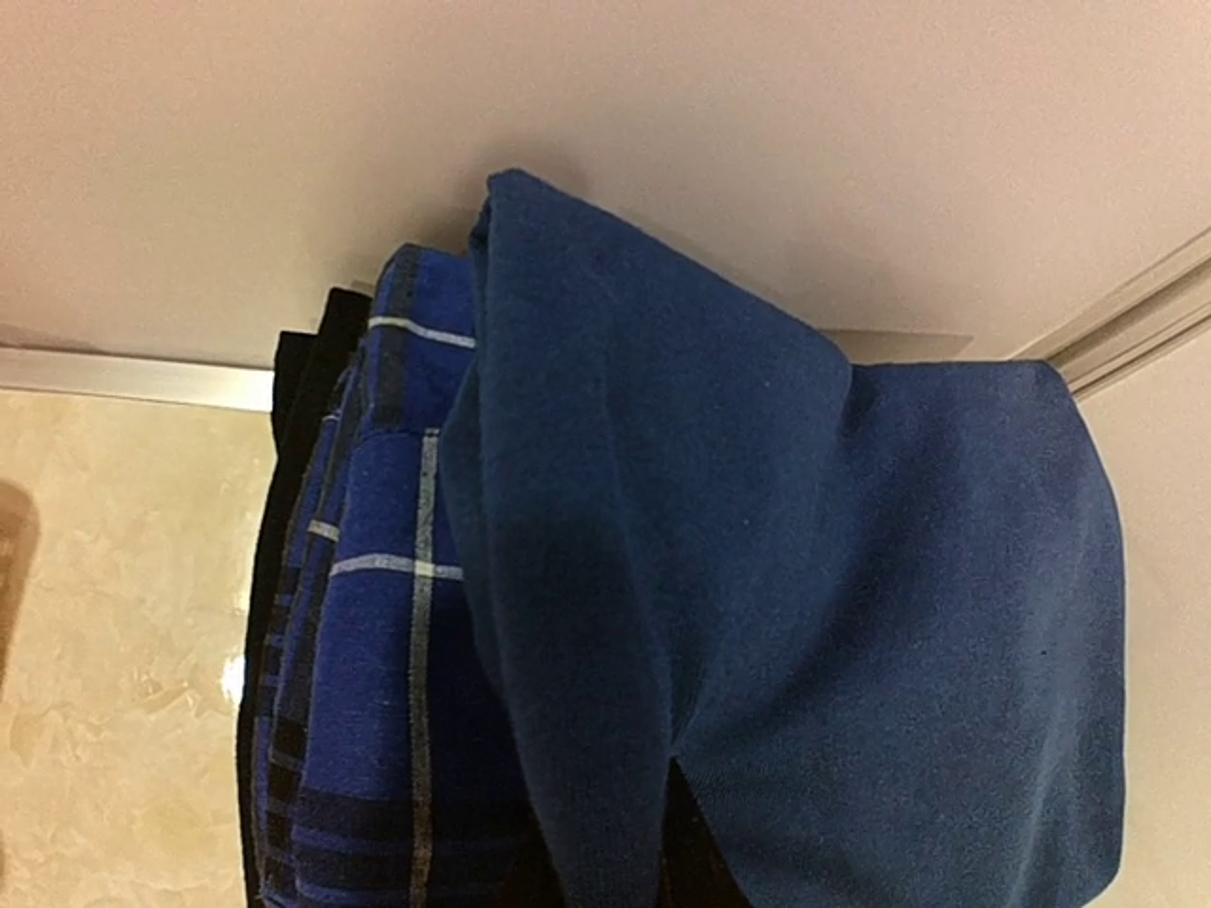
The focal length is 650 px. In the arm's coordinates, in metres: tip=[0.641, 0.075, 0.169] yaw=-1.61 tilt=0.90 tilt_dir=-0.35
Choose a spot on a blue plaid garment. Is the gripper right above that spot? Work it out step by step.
Blue plaid garment: pixel (369, 661)
Spot straight below the gripper: (465, 743)
Error right in the image: about -0.039 m
Error up in the image: about 0.020 m
Image right, in the arm's axes = (cos(yaw), sin(yaw)) = (cos(-1.61), sin(-1.61)) = (-0.039, -0.999)
Image up, in the arm's axes = (-sin(yaw), cos(yaw)) = (0.999, -0.039)
Move = error right * image right + error up * image up = -0.039 * (-0.039, -0.999) + 0.020 * (0.999, -0.039) = (0.022, 0.038) m
Goal = tip + move = (0.641, 0.075) + (0.022, 0.038) = (0.663, 0.113) m
Distance to move = sqrt(0.022^2 + 0.038^2) = 0.044 m
Lined up (within 0.02 m)? 0.044 >= 0.02, so no
